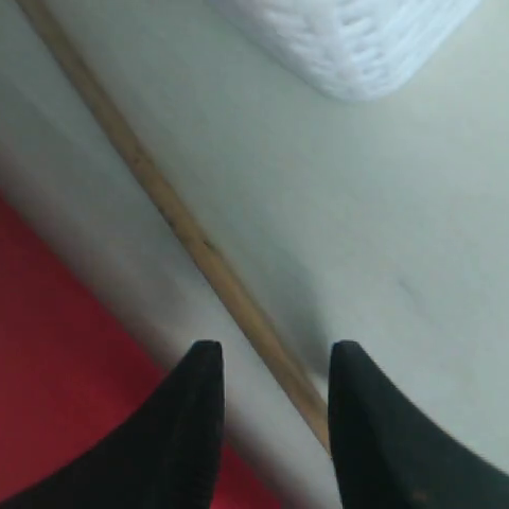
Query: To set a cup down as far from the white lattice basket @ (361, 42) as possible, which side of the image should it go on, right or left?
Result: Left.
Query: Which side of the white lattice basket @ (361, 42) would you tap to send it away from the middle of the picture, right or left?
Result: Left.
